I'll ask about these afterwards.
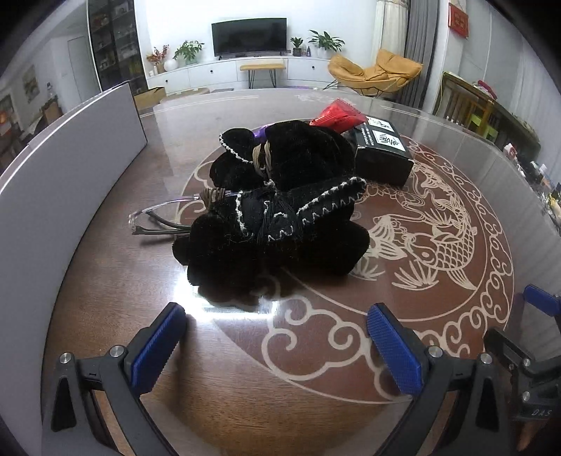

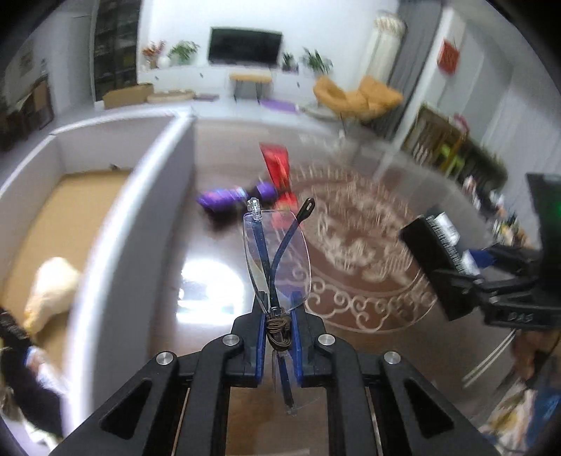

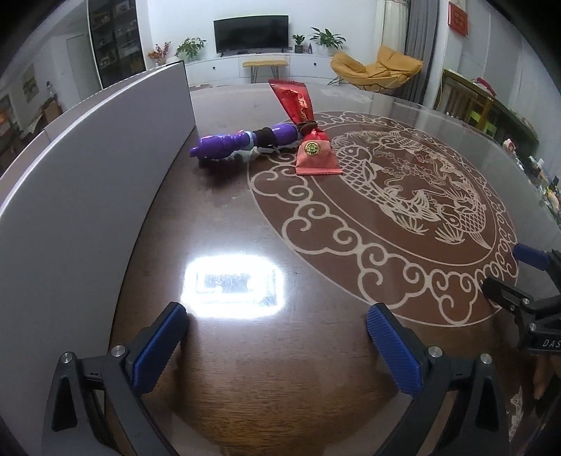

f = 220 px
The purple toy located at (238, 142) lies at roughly 18.8 cm from the camera.
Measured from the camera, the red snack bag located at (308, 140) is 18.8 cm away.
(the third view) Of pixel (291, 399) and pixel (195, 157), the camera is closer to pixel (291, 399).
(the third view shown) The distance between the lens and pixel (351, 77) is 133.3 cm.
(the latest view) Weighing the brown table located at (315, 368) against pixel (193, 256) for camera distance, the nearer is the brown table located at (315, 368).
